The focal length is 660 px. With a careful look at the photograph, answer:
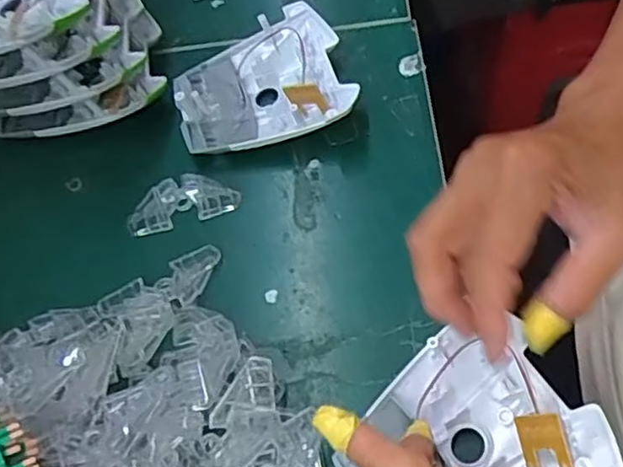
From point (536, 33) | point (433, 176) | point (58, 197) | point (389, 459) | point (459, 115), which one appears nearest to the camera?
point (389, 459)

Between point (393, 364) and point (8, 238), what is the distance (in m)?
0.245

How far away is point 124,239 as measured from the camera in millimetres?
407

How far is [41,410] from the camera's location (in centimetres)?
33.1

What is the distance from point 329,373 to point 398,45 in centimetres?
23.2

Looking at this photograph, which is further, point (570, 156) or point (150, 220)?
point (150, 220)

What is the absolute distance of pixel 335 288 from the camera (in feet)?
1.192

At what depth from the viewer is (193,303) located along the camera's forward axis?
0.367m

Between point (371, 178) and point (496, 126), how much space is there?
52.4cm

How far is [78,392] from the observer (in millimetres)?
332

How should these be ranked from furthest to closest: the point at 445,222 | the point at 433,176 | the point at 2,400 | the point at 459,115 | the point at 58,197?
the point at 459,115
the point at 58,197
the point at 433,176
the point at 2,400
the point at 445,222

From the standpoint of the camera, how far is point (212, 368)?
336 millimetres

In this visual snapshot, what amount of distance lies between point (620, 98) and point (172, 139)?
267mm

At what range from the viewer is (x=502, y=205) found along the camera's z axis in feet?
0.852

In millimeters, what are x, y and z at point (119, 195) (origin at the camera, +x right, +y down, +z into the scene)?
(-116, -24, 421)

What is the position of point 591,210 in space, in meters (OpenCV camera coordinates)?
(0.115, -0.009, 0.260)

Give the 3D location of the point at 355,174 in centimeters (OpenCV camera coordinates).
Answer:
(2.7, -3.6, 39.9)

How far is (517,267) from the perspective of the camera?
259mm

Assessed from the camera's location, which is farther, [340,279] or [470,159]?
[340,279]

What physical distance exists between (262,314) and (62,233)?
0.462ft

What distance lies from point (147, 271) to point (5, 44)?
0.470ft

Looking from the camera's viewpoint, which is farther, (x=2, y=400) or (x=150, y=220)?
(x=150, y=220)

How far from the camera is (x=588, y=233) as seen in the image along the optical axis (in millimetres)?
262
